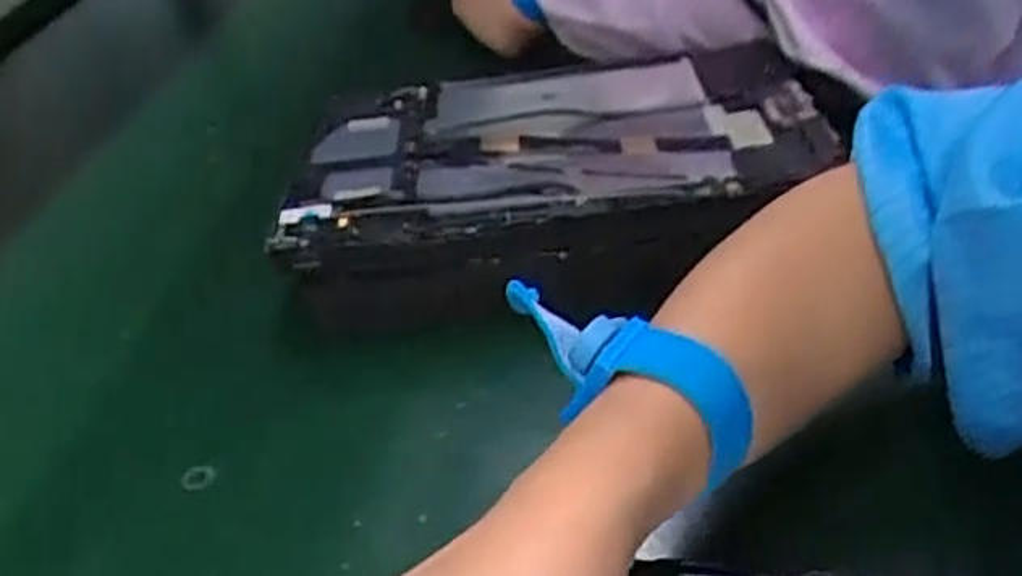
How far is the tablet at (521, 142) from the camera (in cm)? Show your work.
Edges: (279, 207), (842, 138)
True span ~ 26.2 cm
Apparent span = sqrt((842 - 279)**2 + (207 - 138)**2) = 567 px
Focal length ~ 980 px
Depth = focal length * true span / apparent span = 980 * 26.2 / 567 = 45.3 cm
